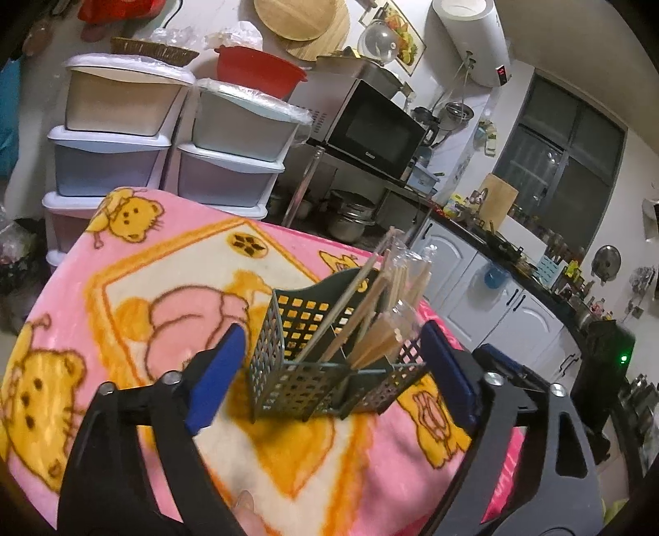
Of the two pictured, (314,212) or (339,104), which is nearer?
(339,104)

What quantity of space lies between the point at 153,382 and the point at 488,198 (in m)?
2.247

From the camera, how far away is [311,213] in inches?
47.56

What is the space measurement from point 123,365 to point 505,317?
1.808 m

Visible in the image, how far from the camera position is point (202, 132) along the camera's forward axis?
0.515m

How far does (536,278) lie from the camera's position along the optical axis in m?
1.478

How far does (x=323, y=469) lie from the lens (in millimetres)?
195

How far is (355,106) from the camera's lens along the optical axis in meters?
0.712

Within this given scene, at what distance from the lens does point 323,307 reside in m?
0.256

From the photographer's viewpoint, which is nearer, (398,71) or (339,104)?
(339,104)

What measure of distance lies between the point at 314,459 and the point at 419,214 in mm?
1680

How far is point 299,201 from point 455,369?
761 mm

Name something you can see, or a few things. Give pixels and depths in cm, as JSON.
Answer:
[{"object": "green utensil basket", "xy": [297, 367], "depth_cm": 18.2}]

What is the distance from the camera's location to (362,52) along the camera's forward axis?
0.924m

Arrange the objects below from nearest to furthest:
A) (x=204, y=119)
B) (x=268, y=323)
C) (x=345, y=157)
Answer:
(x=268, y=323), (x=204, y=119), (x=345, y=157)

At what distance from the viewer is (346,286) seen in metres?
0.247

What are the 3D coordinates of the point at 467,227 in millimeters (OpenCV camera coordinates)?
(1106, -281, 1807)

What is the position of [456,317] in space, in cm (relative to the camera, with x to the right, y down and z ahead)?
(88.2, 37.9, 157.8)
